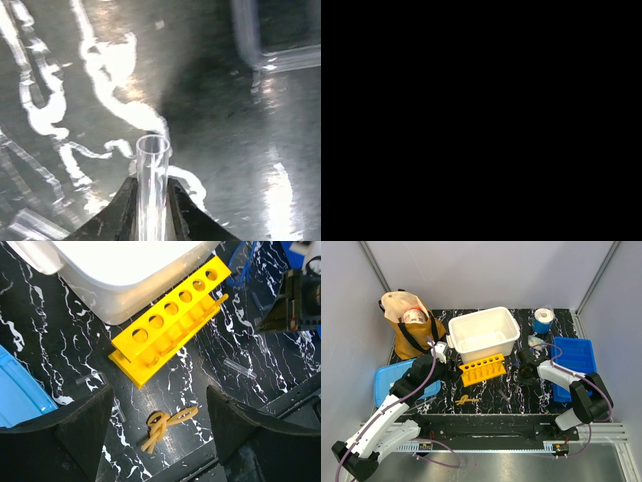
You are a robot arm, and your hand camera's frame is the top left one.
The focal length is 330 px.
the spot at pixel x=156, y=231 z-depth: 5.9 inches.
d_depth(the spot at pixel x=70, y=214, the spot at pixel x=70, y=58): 2.1 inches.
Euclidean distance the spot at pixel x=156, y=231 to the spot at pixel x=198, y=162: 1.5 inches.
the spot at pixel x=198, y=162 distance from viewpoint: 6.2 inches.
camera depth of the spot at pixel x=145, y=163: 5.3 inches.
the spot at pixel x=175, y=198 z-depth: 4.5 inches.
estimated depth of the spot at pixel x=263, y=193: 6.3 inches.
